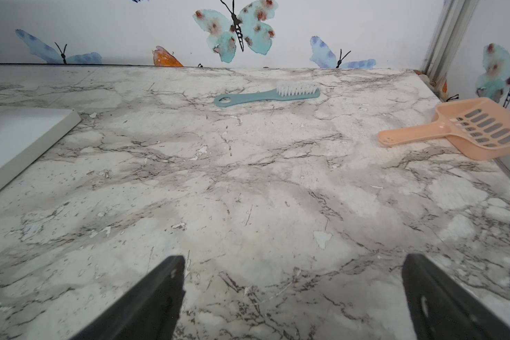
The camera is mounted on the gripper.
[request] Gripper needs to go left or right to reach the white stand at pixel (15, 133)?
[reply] left
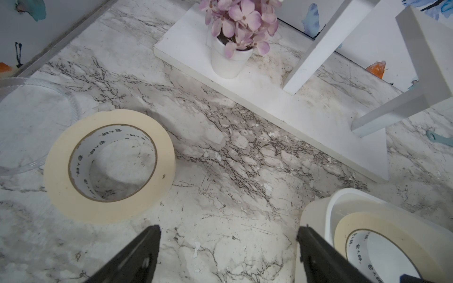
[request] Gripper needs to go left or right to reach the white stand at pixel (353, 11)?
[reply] right
